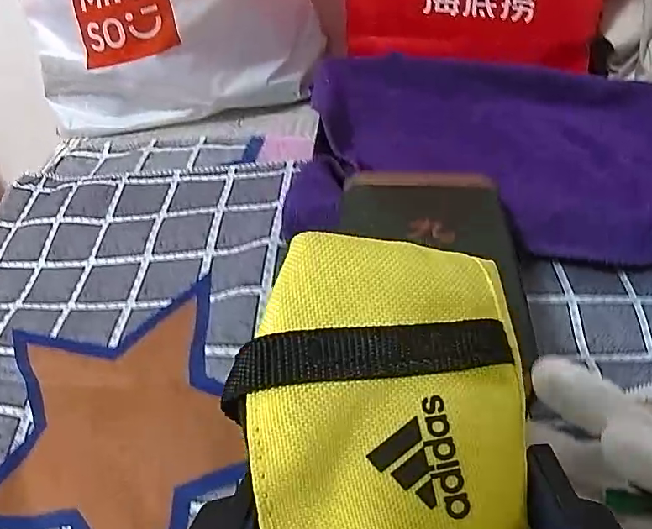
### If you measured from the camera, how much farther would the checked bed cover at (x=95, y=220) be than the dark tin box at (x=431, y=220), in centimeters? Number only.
11.5

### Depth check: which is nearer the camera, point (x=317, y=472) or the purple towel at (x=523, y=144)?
point (x=317, y=472)

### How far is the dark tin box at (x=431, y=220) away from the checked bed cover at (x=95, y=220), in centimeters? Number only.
24.2

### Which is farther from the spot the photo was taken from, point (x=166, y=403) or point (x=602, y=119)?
point (x=602, y=119)

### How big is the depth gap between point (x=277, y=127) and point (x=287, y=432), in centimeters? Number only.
32.3

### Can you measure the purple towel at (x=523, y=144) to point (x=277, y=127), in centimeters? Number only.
19.5

